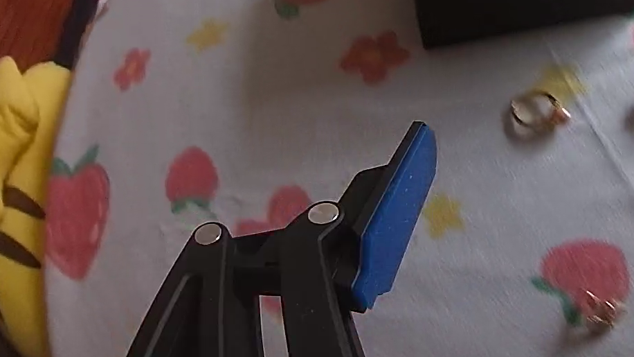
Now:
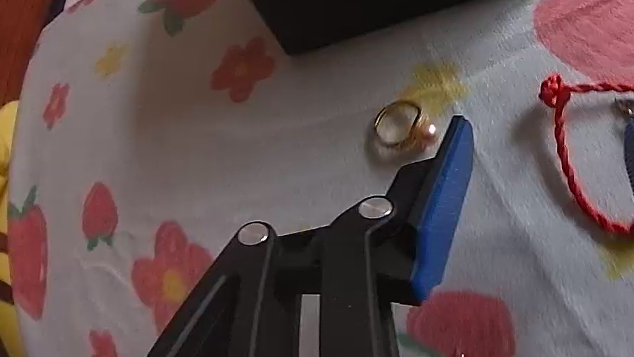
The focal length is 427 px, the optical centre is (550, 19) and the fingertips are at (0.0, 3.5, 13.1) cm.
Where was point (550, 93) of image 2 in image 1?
out of view
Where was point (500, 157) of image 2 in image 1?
[616, 138]
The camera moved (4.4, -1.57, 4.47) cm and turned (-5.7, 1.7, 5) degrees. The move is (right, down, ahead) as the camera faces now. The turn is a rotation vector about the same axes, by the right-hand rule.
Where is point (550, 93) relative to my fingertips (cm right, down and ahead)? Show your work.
Same point in image 1: out of view, so can't triangulate
Depth ~ 14.8 cm
Right of the camera = (x - centre x) * depth / focal length = (550 - 550) * 14.8 / 427 = 0.0 cm
Down from the camera = (y - centre y) * depth / focal length = (93 - 19) * 14.8 / 427 = 2.6 cm
Offset = (right, down, depth) - fingertips = (0.0, 2.6, 14.8) - (0.0, 3.5, 13.1) = (0.0, -0.9, 1.7) cm
Is that point where the fingertips would close? no
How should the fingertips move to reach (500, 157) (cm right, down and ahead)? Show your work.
Same point in image 1: (616, 138)
Lens distortion: small
Corrected for the turn = (616, 138) rotated by (5.7, -1.7, -5) degrees = (610, 88)
Shift in x = 610 - 500 = 110 px
Pixels from centre = 610 - 550 = 60 px
Depth = (focal length * move right - pixels from centre * move ahead) / shift = (427 * 4.4 - 60 * 4.47) / 110 = (1878.8 - 268.2) / 110 = 1610.6 / 110 = 14.6 cm
Right of the camera ~ -1.8 cm
Down from the camera ~ 4.9 cm
Offset = (right, down, depth) - fingertips = (-1.8, 4.9, 14.6) - (0.0, 3.5, 13.1) = (-1.8, 1.4, 1.5) cm
Is that point where the fingertips would close? maybe
